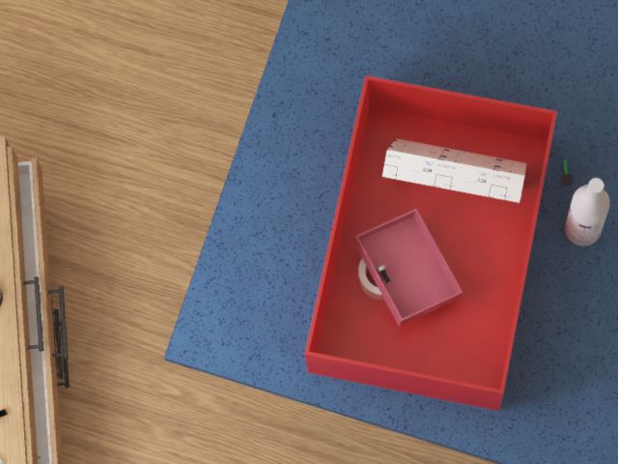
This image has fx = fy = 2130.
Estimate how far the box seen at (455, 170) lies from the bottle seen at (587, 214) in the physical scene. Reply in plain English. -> My estimate is 0.9 feet.
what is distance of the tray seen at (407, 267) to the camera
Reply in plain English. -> The depth is 14.4 feet.
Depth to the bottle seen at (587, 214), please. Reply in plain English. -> It's roughly 14.0 feet from the lens.
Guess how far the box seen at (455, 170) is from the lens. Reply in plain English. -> About 14.1 feet from the camera.
